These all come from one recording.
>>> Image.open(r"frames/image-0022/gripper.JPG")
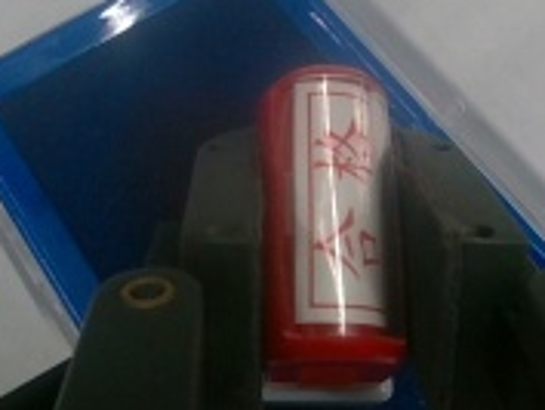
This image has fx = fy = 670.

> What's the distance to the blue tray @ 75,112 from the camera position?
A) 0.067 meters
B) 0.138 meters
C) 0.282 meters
B
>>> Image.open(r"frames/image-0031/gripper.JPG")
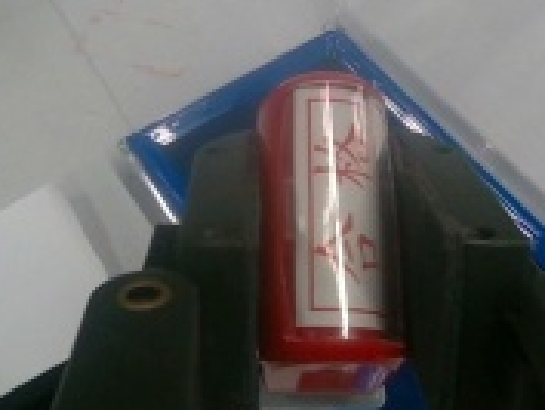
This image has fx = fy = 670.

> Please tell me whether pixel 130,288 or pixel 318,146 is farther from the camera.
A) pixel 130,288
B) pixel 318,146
B
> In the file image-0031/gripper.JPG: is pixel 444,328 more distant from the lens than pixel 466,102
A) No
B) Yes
A
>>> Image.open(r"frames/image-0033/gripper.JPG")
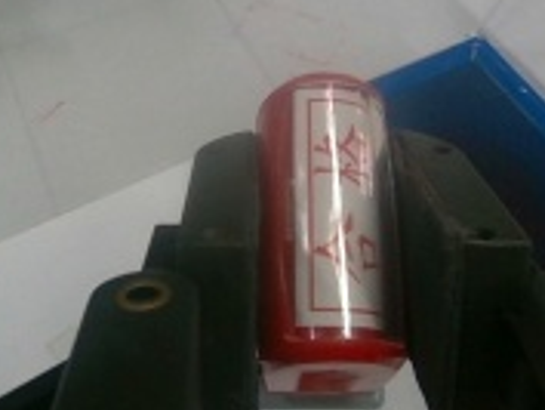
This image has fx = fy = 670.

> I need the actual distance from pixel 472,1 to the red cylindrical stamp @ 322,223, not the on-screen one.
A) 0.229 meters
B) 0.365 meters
A
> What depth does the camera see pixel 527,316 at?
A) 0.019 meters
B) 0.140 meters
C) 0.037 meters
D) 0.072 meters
D
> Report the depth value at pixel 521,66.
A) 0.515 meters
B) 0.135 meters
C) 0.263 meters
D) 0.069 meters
C
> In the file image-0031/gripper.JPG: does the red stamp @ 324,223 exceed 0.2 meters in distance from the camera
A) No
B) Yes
A
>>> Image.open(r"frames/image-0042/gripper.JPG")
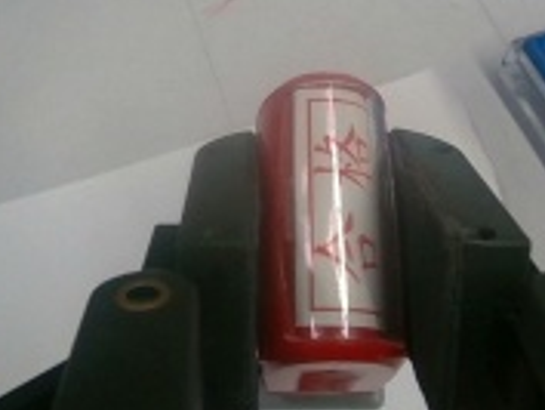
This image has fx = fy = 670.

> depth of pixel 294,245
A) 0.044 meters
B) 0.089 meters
B
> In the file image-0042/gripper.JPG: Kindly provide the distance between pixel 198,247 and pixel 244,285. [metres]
0.007 meters.
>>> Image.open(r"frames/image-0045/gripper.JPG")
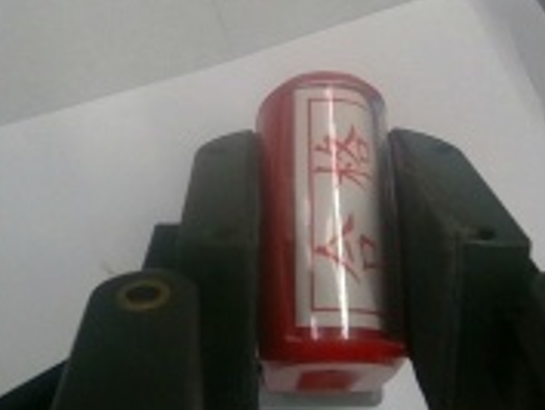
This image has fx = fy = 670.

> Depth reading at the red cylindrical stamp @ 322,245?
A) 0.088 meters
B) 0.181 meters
A
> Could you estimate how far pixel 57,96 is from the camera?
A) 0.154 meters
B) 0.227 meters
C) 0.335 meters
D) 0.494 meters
A
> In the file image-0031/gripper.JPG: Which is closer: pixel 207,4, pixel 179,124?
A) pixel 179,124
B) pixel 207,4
A
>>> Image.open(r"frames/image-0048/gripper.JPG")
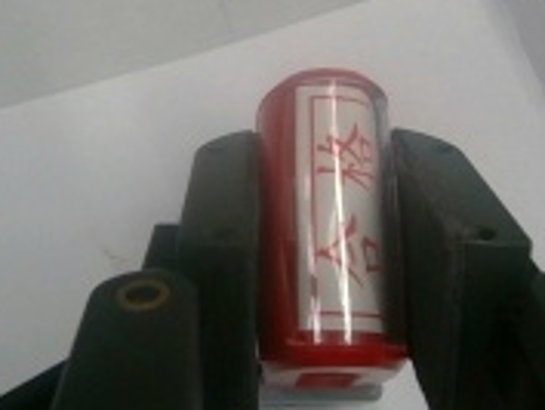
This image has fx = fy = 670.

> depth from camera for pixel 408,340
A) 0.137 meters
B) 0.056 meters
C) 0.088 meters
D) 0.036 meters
C
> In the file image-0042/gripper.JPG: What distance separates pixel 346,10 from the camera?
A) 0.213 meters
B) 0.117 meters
A
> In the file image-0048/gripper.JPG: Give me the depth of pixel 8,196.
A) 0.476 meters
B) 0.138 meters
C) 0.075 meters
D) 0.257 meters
B
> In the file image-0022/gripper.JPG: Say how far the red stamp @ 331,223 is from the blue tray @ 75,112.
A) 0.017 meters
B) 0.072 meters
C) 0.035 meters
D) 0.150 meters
B
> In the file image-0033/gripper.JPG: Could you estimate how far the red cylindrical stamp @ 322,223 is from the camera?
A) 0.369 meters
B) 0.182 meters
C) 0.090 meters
C
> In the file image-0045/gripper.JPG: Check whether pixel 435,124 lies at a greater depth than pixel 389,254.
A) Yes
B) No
A
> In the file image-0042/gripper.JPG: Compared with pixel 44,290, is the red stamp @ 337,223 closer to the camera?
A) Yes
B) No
A
